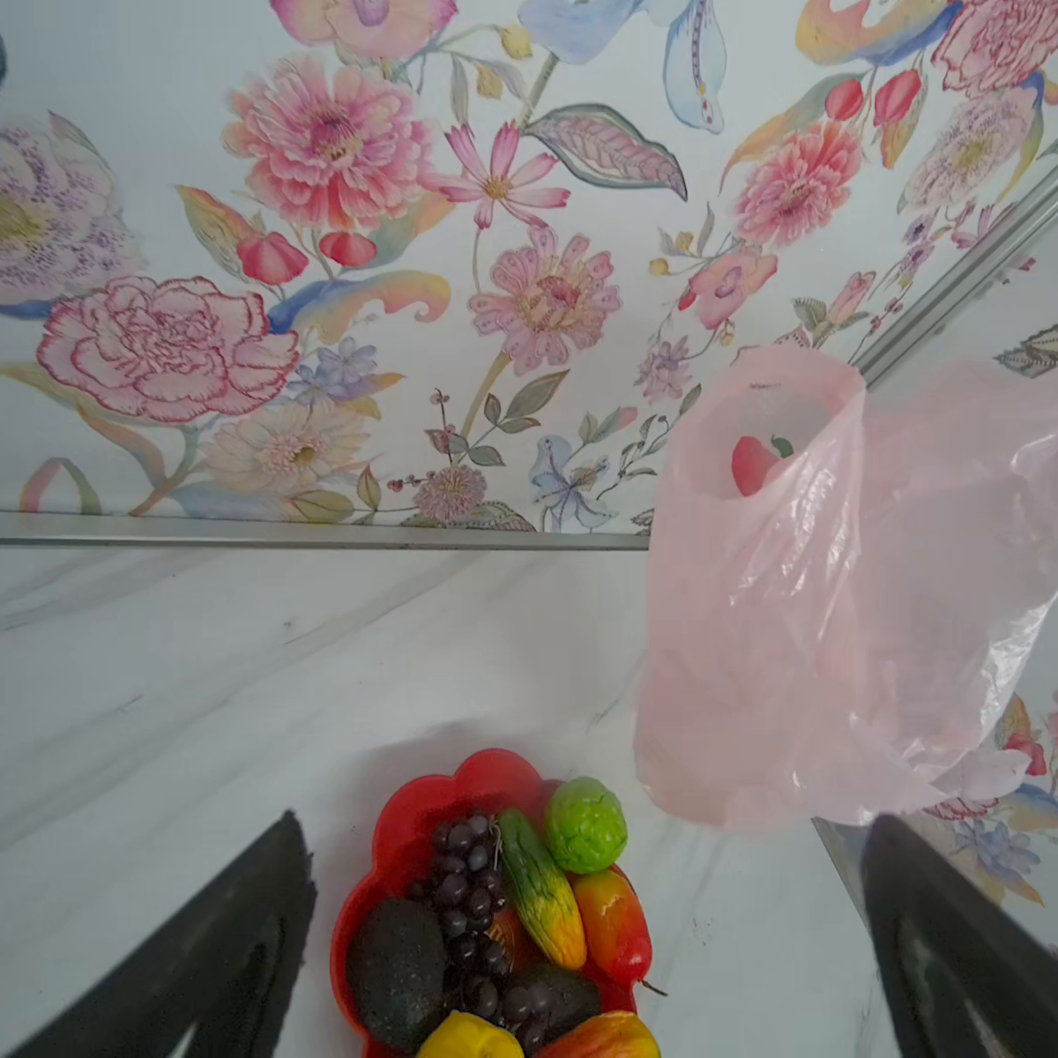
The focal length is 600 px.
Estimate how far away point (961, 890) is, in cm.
7.5
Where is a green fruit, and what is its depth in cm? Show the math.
Location: (582, 817)
Endpoints: (547, 838), (622, 813)
Size in the image = √((622 − 547)² + (838 − 813)²) = 79 px
True size ≈ 6.5 cm
Distance = focal length × true size / size in the image = 600 × 6.5 / 79 = 49.4 cm
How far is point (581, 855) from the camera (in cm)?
48.0
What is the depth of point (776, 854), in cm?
71.5
